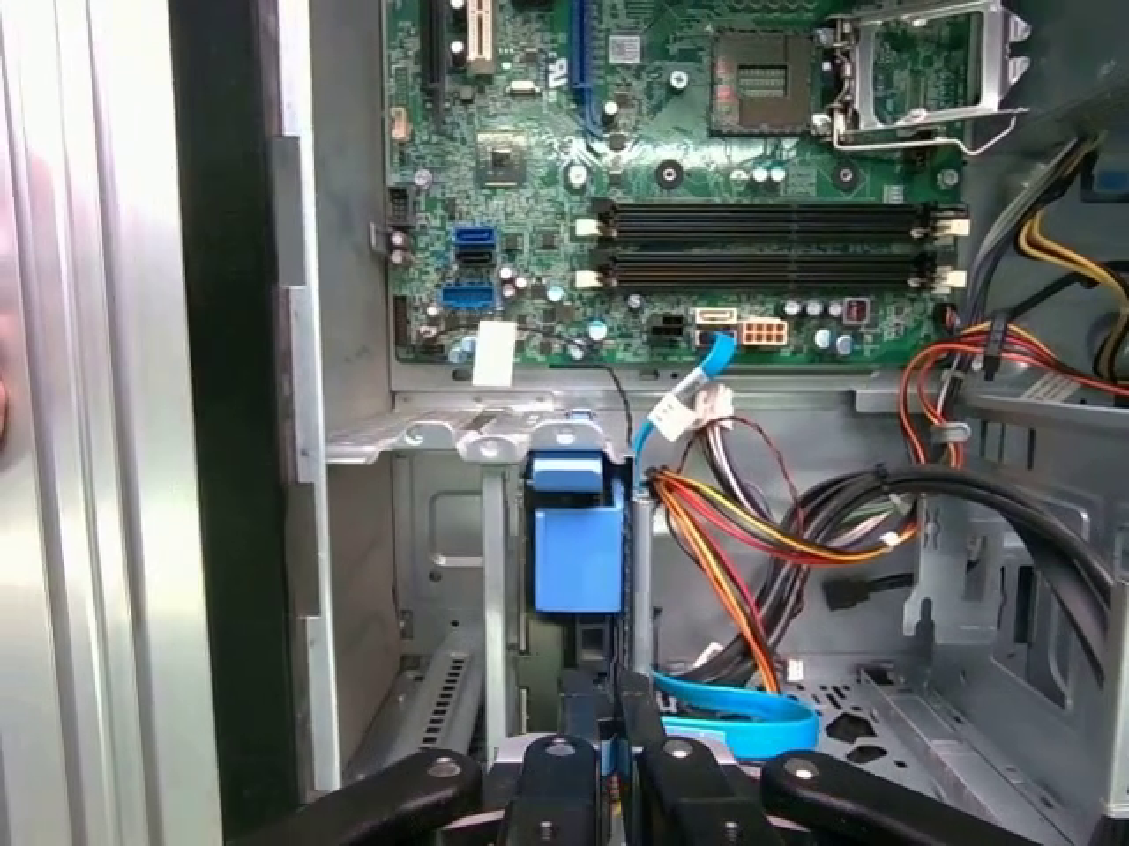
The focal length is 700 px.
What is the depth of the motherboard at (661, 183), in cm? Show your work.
Real size ~ 24.1 cm
Edge pixels: (388, 183), (960, 183)
Apparent size = 960 - 388 = 572 px
Distance from the camera = focal length * real size / apparent size = 700 * 24.1 / 572 = 29.5 cm
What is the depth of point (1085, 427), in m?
0.223
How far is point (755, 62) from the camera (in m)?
0.287
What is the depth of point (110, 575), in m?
0.335
